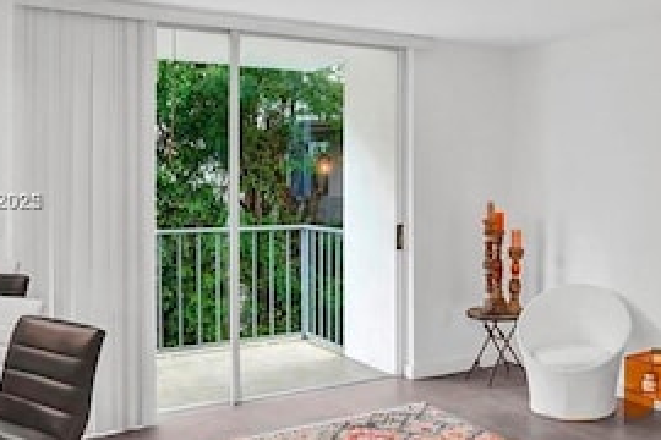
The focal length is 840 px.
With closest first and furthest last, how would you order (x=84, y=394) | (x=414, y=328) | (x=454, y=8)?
(x=84, y=394)
(x=454, y=8)
(x=414, y=328)

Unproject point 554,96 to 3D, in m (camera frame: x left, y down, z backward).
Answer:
(-1.60, -0.89, -5.82)

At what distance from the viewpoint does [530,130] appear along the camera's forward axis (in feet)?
20.0

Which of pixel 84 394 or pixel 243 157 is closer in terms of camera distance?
pixel 84 394

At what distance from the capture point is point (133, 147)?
5152 millimetres

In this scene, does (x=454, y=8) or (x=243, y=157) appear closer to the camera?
(x=454, y=8)

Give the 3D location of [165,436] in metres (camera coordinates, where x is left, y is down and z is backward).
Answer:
(0.88, 1.20, -5.00)

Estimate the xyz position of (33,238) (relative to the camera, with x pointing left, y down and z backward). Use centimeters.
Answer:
(154, 9, -494)

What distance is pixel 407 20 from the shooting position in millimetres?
5274

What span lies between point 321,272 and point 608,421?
2.99 meters

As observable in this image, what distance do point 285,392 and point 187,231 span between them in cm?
153

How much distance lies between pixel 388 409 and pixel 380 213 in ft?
5.21

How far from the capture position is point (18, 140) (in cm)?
492

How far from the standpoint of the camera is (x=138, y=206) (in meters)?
5.16

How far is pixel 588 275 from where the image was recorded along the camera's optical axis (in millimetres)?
5520

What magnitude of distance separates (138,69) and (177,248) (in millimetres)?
1951

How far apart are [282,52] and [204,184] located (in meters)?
1.10

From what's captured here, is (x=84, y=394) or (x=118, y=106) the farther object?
(x=118, y=106)

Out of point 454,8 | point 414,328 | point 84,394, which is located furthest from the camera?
point 414,328

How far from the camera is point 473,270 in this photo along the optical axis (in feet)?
20.5

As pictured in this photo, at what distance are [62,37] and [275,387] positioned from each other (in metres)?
2.62

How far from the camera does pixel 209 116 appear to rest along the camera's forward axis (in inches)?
240

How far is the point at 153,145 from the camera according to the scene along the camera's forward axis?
5194mm
